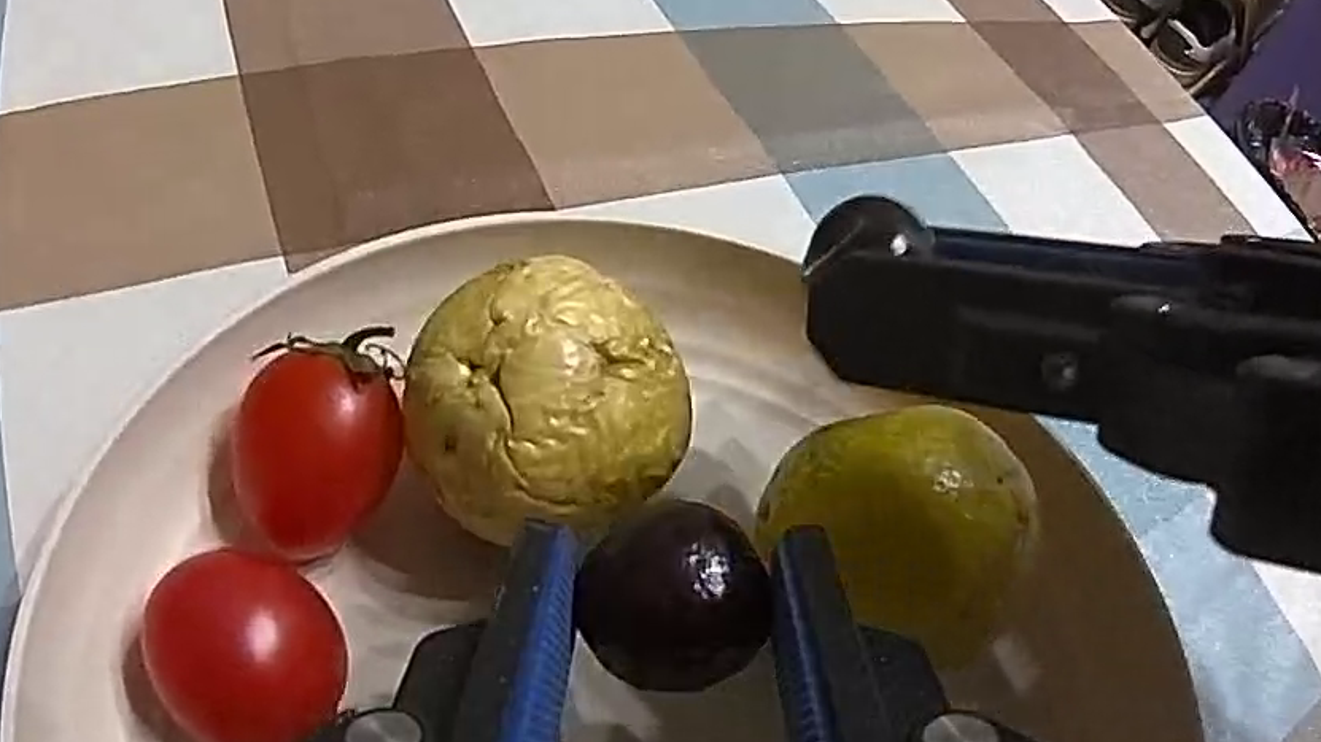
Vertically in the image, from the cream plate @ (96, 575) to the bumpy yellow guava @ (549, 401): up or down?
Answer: Up.
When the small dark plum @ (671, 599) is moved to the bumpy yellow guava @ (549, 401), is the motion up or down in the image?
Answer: Up.
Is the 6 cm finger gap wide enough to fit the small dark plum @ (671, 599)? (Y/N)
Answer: Y.
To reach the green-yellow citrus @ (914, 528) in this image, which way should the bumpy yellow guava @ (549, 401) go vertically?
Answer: Down.
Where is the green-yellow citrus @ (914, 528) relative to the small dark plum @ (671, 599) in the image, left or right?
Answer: Right.
